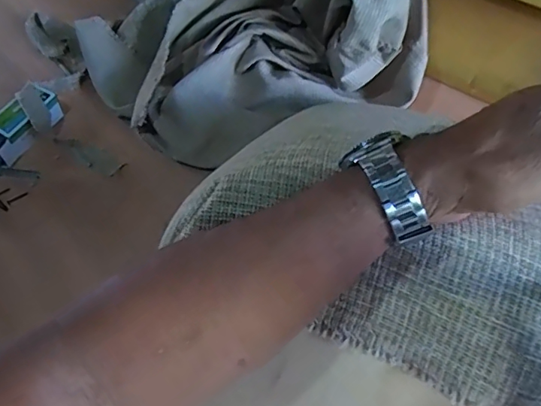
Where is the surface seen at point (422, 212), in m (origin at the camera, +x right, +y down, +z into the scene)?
(0.079, 0.005, 0.272)

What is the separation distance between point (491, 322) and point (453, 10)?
2.164 feet

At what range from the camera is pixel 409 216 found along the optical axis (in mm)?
274

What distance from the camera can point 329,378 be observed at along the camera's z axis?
35.9 centimetres

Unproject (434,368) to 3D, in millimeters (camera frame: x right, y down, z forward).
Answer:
(103, 105, 335)

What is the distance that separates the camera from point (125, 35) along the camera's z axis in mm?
901

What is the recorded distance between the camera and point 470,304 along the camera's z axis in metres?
0.321

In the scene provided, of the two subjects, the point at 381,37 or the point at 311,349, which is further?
the point at 381,37

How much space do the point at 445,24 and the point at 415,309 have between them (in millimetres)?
656

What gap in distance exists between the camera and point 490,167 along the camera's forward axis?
25.7 centimetres

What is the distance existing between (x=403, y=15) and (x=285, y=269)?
1.935 ft

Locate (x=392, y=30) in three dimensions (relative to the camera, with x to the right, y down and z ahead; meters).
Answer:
(0.181, -0.259, 0.756)

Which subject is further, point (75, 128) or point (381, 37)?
point (75, 128)

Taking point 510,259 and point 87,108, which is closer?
point 510,259

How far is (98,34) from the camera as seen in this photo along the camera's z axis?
3.010 feet

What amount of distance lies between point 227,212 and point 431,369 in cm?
16.5

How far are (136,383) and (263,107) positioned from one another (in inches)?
24.89

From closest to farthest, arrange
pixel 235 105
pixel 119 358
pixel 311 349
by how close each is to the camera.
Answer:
pixel 119 358 < pixel 311 349 < pixel 235 105

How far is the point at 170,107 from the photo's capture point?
0.829 metres

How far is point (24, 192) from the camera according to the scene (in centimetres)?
79.8

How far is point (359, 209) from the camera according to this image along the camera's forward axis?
0.269m

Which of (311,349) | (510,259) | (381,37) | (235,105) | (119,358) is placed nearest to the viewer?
(119,358)
